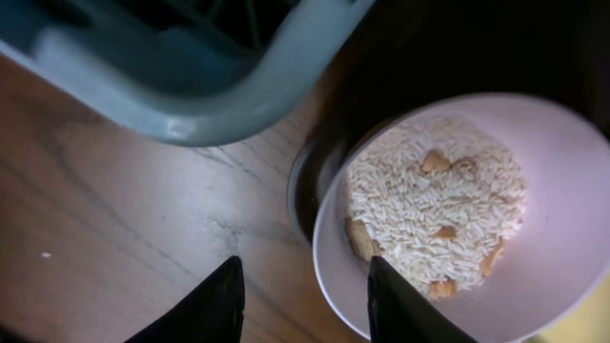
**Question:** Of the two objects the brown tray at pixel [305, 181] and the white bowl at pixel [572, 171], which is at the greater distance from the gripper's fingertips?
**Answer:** the white bowl

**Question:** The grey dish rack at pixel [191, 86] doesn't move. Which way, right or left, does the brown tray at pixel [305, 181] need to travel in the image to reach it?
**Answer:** left

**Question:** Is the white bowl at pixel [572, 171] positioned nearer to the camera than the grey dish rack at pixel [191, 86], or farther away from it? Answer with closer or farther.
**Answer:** farther

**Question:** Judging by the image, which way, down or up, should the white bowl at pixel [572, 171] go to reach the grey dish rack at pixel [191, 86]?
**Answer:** up

